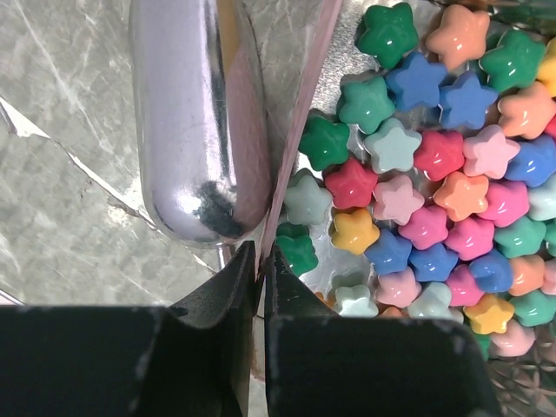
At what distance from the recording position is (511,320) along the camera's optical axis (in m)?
0.19

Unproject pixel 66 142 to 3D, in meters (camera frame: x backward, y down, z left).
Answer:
(-0.160, -0.032, 0.100)

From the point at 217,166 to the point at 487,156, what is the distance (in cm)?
12.1

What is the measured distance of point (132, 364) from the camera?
30mm

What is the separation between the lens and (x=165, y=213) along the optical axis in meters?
0.12

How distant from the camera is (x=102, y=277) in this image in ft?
0.61

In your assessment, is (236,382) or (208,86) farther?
(208,86)

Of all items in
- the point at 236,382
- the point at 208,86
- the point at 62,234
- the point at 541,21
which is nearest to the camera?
the point at 236,382

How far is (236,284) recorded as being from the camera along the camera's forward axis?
0.313ft

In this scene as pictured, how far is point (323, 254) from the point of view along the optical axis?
0.18 m

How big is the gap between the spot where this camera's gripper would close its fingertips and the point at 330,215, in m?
0.05

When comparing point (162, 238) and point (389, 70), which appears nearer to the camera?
point (389, 70)

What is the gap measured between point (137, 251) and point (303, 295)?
123mm

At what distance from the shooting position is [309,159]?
0.16m

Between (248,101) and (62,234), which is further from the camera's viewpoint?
(62,234)

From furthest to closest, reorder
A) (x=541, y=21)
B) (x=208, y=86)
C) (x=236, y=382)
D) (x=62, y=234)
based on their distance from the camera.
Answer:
(x=62, y=234), (x=541, y=21), (x=208, y=86), (x=236, y=382)

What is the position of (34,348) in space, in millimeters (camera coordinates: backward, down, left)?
(-31, 13, 23)

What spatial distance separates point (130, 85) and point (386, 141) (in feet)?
0.39

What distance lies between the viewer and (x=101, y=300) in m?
0.19

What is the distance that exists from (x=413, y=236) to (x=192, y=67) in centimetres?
12.6

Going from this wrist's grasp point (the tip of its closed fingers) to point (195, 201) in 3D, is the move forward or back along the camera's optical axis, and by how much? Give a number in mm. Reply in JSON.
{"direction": "back", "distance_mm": 29}

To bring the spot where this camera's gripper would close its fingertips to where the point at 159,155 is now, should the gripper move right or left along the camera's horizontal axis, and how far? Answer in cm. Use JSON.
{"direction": "left", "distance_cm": 3.6}

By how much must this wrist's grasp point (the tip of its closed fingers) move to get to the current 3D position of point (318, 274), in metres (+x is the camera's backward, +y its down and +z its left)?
(-0.039, 0.017, -0.029)

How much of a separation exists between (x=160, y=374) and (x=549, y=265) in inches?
8.49

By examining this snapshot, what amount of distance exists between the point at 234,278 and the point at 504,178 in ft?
0.47

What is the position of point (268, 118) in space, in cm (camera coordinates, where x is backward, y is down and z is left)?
(-15.9, -4.3, 0.4)

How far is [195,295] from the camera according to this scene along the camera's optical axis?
0.09 meters
